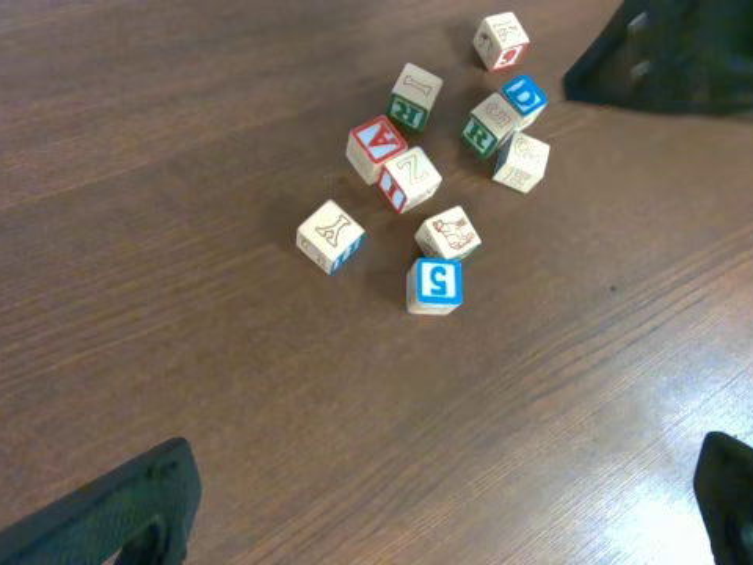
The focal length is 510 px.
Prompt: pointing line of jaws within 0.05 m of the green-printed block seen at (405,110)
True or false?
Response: true

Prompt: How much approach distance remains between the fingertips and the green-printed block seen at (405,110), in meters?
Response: Around 0.320 m forward.

